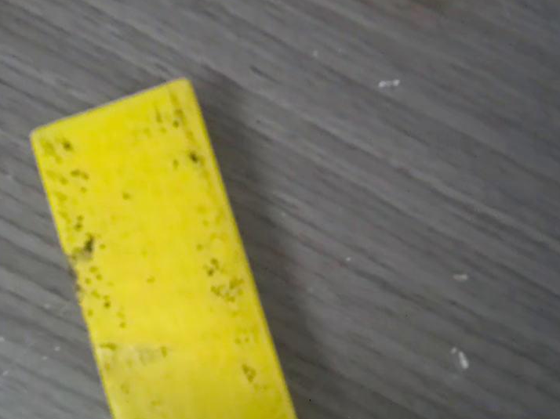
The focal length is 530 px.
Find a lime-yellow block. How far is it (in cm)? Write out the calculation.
Pixel: (198, 396)
Endpoints: (108, 399), (274, 349)
Apparent size = sqrt((274 - 108)^2 + (399 - 349)^2) = 173 px
Physical size ≈ 2.8 cm
Depth = focal length * physical size / apparent size = 530 * 2.8 / 173 = 8.6 cm
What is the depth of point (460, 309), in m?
0.103
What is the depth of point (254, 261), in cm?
10.3
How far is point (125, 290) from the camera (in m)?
0.087
